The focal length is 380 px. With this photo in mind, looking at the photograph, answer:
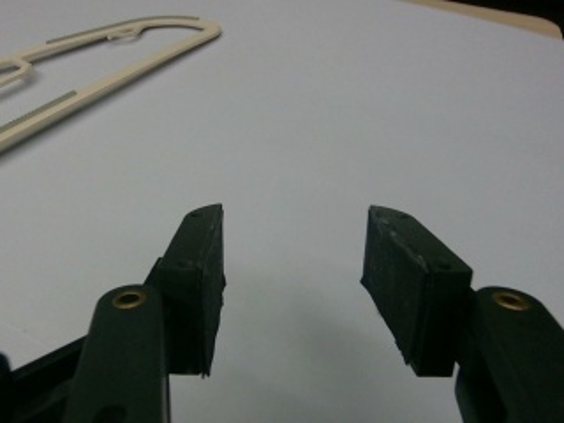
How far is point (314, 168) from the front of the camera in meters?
0.22

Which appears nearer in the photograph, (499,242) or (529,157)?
(499,242)

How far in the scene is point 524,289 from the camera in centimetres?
17.7

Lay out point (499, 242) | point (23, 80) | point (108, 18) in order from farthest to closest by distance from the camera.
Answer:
point (108, 18), point (23, 80), point (499, 242)

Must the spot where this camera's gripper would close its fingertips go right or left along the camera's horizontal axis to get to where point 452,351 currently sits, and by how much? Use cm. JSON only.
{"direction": "right", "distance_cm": 3.0}

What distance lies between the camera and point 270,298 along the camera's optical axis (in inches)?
6.47

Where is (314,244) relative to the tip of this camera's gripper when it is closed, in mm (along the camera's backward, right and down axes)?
(-73, 13, 9)

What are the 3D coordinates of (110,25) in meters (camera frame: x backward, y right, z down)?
(-0.321, -0.148, -0.160)

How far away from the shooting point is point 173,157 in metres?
0.22

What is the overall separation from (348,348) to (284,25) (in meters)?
0.29

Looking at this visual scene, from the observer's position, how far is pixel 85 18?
33.2cm

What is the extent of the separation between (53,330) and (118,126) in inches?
5.29

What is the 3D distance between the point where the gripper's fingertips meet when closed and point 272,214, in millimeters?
84

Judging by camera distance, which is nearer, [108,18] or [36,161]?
[36,161]

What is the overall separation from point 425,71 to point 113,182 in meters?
0.24

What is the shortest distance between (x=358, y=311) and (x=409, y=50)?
0.25m

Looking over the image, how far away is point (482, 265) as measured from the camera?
184mm

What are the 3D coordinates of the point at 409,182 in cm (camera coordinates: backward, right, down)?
(-21.8, 7.1, -1.6)

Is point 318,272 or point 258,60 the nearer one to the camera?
point 318,272

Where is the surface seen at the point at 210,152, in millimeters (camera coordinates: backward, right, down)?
(-224, -42, -35)

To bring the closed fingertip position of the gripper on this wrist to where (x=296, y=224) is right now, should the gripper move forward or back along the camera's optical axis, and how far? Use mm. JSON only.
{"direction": "forward", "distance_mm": 80}

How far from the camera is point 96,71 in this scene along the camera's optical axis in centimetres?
27.5

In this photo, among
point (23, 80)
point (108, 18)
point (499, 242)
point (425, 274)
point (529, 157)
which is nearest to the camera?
point (425, 274)

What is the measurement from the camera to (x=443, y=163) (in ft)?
0.76

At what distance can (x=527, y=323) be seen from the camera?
63 mm

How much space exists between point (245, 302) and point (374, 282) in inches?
3.13

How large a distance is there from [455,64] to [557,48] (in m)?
0.10
